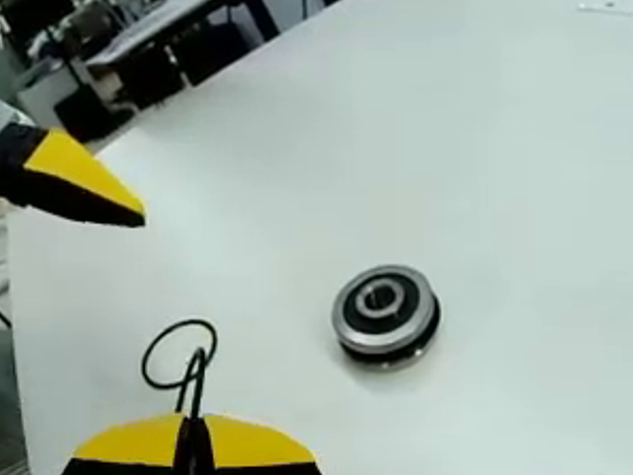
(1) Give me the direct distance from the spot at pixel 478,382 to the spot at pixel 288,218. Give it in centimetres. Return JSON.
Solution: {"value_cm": 16}
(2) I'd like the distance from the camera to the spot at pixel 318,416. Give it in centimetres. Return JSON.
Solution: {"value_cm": 17}
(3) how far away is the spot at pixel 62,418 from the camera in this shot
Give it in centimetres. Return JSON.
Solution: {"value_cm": 20}
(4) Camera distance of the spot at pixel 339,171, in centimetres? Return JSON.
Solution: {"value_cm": 30}
